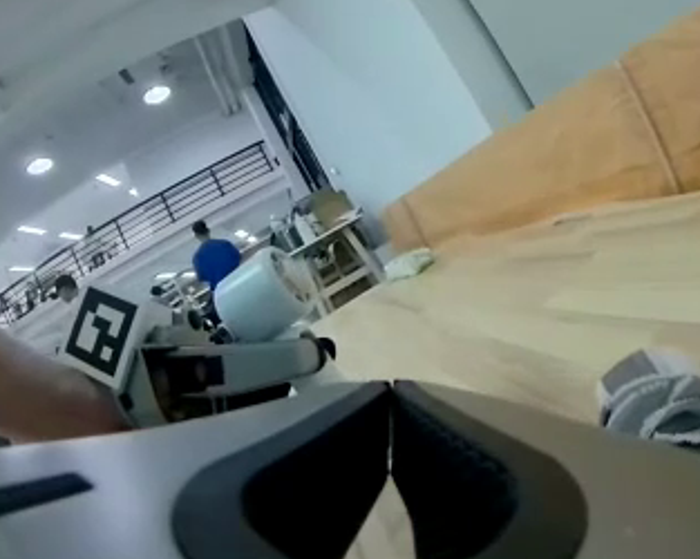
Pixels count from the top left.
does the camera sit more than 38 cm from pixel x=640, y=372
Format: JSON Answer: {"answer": false}
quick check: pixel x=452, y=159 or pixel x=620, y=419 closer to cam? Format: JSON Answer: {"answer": "pixel x=620, y=419"}
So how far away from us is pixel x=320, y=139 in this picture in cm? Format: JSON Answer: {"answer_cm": 258.4}
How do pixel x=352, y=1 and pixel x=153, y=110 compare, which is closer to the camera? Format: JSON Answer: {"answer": "pixel x=352, y=1"}
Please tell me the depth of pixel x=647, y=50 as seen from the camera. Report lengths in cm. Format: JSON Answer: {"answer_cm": 33.7}
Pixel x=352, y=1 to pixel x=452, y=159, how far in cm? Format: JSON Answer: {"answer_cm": 76.7}
